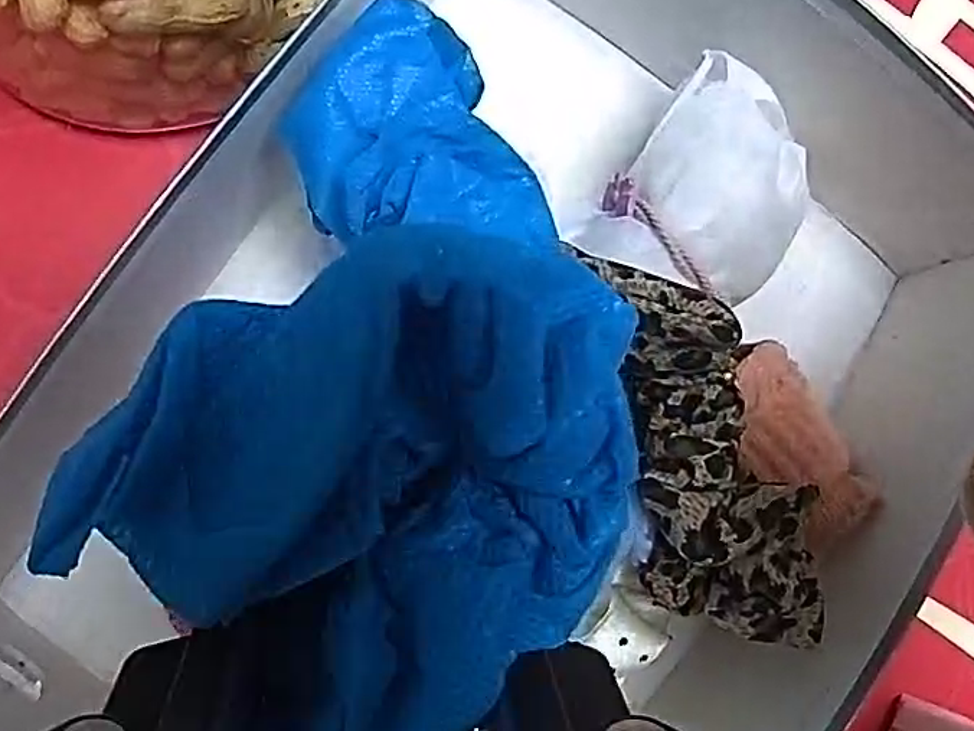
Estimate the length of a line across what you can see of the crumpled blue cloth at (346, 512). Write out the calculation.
Physical size ≈ 5.3 cm
Edges: (197, 302), (488, 711)
Size in the image = √((488 - 197)² + (711 - 302)²) = 502 px
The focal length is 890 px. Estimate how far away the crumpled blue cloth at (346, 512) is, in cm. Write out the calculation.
Depth = focal length × physical size / size in the image = 890 × 5.3 / 502 = 9.4 cm
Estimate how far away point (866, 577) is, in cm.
20.8
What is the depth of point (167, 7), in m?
0.206
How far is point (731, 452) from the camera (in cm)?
19.5
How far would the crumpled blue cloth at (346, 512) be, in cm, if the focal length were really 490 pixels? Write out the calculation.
Depth = focal length × physical size / size in the image = 490 × 5.3 / 502 = 5.2 cm
